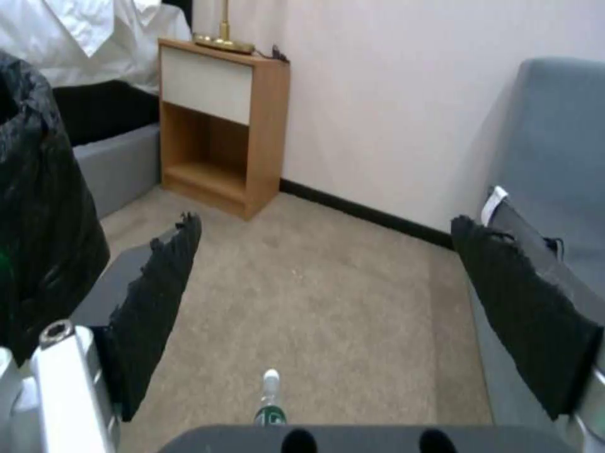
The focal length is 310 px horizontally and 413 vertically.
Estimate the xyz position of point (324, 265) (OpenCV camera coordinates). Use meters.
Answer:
(0.070, 0.096, 1.024)

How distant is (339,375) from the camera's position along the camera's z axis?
2.269 feet

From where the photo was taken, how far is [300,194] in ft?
4.64

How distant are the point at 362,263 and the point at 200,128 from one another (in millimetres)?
859

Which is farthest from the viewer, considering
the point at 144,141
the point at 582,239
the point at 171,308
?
the point at 144,141

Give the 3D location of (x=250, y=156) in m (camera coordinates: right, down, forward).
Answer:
(-0.190, -0.189, 1.101)

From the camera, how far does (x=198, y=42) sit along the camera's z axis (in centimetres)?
109.1

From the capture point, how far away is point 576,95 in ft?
2.94

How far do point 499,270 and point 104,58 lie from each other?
3.598 feet

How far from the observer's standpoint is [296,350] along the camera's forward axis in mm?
726

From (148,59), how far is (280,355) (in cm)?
95.2

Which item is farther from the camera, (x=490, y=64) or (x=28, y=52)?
(x=490, y=64)

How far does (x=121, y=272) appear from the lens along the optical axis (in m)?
0.09

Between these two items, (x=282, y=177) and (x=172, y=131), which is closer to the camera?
(x=172, y=131)

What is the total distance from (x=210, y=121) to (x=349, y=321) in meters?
1.00

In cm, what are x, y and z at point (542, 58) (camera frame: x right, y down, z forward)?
(73.1, -38.7, 93.4)

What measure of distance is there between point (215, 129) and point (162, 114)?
0.997 feet

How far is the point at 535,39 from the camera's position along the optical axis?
1.00 meters

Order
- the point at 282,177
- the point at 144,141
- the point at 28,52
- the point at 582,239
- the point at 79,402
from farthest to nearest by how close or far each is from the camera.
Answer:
the point at 282,177
the point at 144,141
the point at 28,52
the point at 582,239
the point at 79,402

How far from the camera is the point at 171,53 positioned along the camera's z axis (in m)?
1.08

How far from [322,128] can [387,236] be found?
440mm

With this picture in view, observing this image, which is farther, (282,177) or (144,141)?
(282,177)

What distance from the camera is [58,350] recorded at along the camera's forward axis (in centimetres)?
6.5
